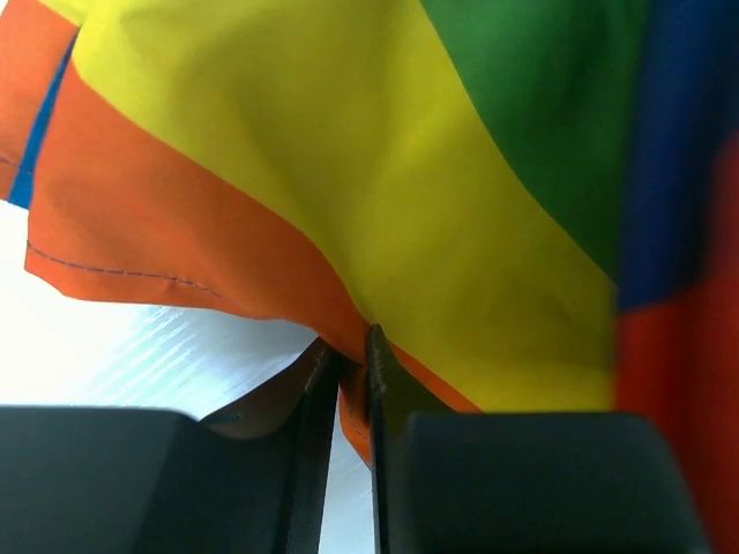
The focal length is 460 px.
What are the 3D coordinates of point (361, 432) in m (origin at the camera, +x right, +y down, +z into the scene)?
(-0.002, 0.048, 0.145)

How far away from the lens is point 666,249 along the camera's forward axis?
6.03 inches

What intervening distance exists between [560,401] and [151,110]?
0.17 m

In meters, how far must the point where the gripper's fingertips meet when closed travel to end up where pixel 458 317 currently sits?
0.04

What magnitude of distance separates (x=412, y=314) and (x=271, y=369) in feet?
0.16

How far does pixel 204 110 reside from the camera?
0.386ft

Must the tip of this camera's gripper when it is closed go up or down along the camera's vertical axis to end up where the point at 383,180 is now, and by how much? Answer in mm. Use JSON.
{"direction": "up", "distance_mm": 47}

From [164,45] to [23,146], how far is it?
43mm

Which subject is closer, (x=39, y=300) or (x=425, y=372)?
(x=39, y=300)

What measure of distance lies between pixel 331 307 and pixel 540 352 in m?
0.08

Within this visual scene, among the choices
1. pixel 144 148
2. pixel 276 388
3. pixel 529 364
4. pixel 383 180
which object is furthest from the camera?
pixel 529 364

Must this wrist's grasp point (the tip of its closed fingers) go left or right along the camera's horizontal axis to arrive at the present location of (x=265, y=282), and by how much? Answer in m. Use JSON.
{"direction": "left", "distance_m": 0.024}

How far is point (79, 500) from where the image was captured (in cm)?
3.0

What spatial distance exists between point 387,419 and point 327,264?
0.235 ft

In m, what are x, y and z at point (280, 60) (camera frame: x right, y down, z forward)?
(-0.024, -0.058, 0.119)

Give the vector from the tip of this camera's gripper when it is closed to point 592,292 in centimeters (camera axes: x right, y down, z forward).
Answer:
(8.7, -1.3, 1.5)

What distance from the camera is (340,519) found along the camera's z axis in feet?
0.59

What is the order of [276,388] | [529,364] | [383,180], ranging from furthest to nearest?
1. [529,364]
2. [383,180]
3. [276,388]

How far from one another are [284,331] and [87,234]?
0.197 feet

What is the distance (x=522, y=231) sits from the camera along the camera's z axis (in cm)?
15.2

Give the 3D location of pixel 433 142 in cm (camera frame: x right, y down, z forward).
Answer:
(1.9, -4.2, 13.6)

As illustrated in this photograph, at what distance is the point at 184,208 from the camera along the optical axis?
4.70 inches

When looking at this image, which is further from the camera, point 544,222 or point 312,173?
point 544,222

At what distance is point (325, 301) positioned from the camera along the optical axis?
0.453 feet

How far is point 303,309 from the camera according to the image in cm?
13.5

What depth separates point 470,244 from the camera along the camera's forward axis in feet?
0.48

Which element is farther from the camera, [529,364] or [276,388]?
[529,364]
